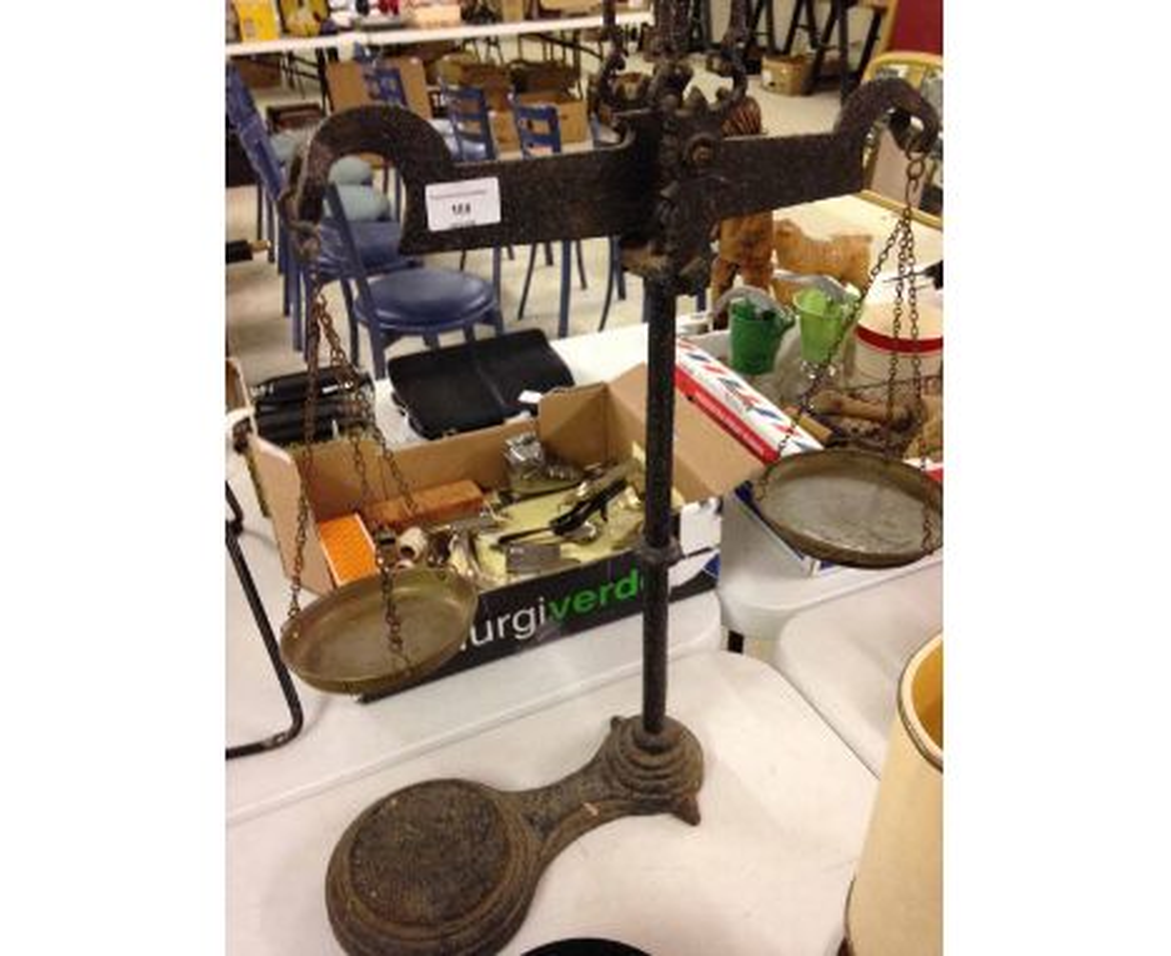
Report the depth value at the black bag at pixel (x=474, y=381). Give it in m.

1.369

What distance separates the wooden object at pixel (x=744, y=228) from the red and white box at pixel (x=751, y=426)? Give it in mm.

408

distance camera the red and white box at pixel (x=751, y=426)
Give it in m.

1.119

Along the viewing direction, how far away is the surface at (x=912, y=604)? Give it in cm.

108.9

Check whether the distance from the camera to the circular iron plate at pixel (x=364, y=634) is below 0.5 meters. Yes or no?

No

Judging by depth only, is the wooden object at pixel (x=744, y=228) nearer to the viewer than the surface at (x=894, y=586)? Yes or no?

No

